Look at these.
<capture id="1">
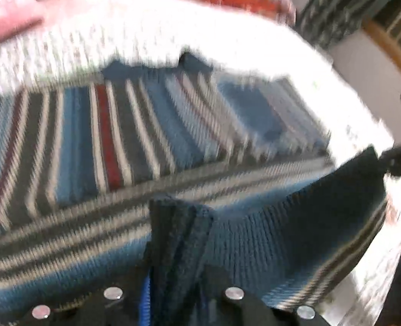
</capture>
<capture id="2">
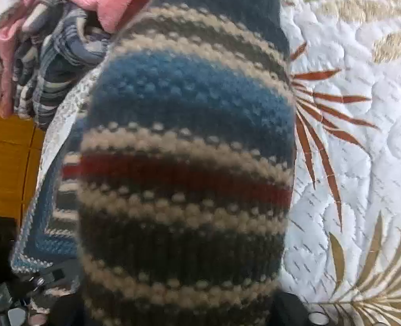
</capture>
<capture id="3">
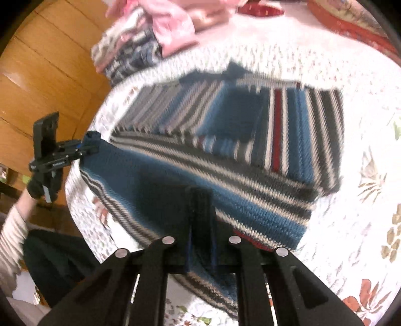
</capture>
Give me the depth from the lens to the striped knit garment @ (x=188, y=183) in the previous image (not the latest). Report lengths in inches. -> 2.8 in
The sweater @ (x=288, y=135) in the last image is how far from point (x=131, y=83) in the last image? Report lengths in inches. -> 25.4 in
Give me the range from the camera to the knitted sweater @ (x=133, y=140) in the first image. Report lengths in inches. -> 9.4 in
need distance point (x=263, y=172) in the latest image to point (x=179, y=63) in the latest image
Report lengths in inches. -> 17.8 in
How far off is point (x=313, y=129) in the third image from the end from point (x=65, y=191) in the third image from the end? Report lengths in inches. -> 16.0 in
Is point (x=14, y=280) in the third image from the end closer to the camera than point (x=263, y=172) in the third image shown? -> yes
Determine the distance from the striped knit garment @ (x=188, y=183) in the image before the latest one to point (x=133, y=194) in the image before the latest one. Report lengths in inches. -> 0.7 in
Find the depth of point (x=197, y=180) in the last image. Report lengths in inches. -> 9.5 in
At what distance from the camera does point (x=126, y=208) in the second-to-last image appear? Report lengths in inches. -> 2.7 in
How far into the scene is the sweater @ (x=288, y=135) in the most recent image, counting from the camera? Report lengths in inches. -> 7.5 in
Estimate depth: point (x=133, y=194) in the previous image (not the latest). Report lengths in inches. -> 2.7 in
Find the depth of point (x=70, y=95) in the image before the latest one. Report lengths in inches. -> 16.3 in
